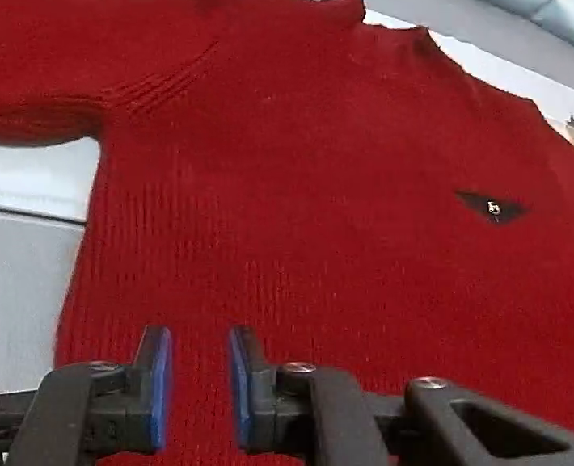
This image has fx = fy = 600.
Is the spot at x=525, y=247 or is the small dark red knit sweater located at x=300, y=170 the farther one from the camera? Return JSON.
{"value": "spot at x=525, y=247"}
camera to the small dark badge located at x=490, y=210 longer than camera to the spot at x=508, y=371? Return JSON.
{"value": true}
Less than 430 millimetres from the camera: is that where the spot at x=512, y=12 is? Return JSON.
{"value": false}
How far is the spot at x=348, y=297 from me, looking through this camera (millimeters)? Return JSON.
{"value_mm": 374}
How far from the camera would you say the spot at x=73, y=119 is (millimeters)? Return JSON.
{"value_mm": 355}
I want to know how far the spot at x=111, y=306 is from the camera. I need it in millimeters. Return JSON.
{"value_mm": 309}
